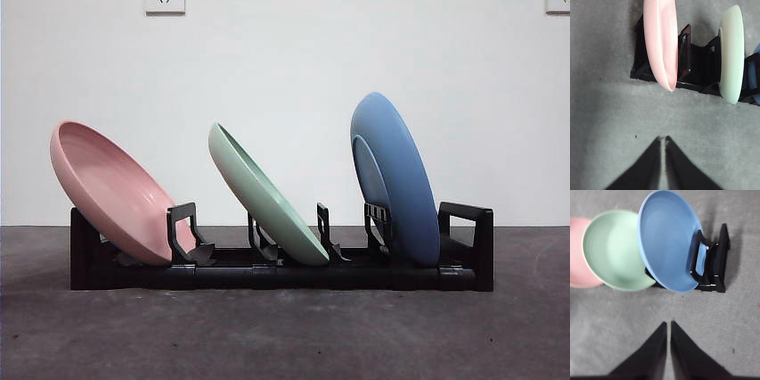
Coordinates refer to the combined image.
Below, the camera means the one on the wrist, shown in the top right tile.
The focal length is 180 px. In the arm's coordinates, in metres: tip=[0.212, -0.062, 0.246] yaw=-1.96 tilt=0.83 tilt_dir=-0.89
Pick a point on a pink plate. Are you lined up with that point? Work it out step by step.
Pink plate: at (661, 41)
Spot straight below the gripper: (602, 157)
Gap right in the image ≈ 0.037 m
Gap up in the image ≈ 0.147 m
Image right, in the arm's axes = (cos(yaw), sin(yaw)) = (cos(-1.96), sin(-1.96)) = (-0.379, -0.925)
Image up, in the arm's axes = (-sin(yaw), cos(yaw)) = (0.925, -0.379)
Move = gap right × image right + gap up × image up = 0.037 × (-0.379, -0.925) + 0.147 × (0.925, -0.379) = (0.122, -0.090) m
New position = tip + move = (0.212, -0.062) + (0.122, -0.090) = (0.334, -0.152) m
Length of the move = √(0.122² + (-0.090)²) = 0.152 m
Lined up (within 0.02 m)? 0.152 ≥ 0.02, so no
